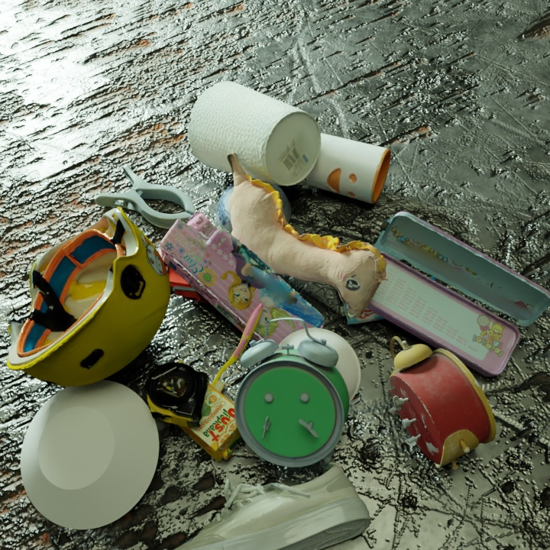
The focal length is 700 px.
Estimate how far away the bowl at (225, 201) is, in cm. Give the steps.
Endpoints: (216, 215), (289, 201)
Actual size ~ 11.0 cm
Apparent size = sqrt((289 - 216)**2 + (215 - 201)**2) = 74 px
Depth = focal length * actual size / apparent size = 700 * 11.0 / 74 = 104.1 cm
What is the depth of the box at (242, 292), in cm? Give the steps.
Endpoints: (174, 222), (297, 330)
Actual size ~ 20.8 cm
Apparent size = sqrt((297 - 174)**2 + (330 - 222)**2) = 164 px
Depth = focal length * actual size / apparent size = 700 * 20.8 / 164 = 88.8 cm
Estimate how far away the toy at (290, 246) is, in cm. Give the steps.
Endpoints: (230, 194), (376, 292)
Actual size ~ 22.7 cm
Apparent size = sqrt((376 - 230)**2 + (292 - 194)**2) = 176 px
Depth = focal length * actual size / apparent size = 700 * 22.7 / 176 = 90.3 cm
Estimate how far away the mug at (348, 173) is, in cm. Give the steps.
Endpoints: (317, 159), (385, 179)
Actual size ~ 10.5 cm
Apparent size = sqrt((385 - 317)**2 + (179 - 159)**2) = 71 px
Depth = focal length * actual size / apparent size = 700 * 10.5 / 71 = 103.5 cm
